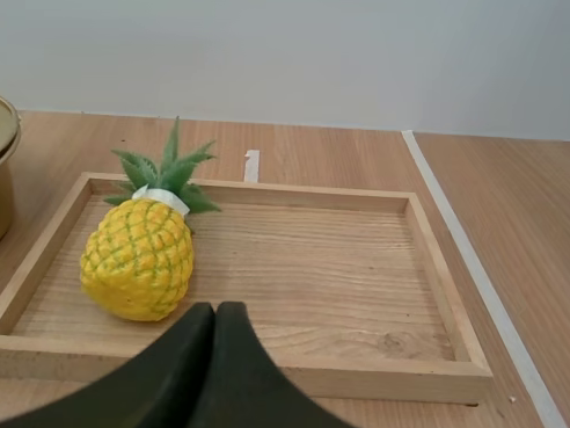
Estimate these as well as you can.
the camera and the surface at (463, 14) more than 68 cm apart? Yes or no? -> No.
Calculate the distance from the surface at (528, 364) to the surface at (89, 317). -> ~25.4 cm.
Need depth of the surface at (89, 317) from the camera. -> ~25.4 cm.
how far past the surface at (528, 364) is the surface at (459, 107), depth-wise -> ~21.4 cm.
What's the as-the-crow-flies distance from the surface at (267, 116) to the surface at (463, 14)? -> ~21.5 cm.
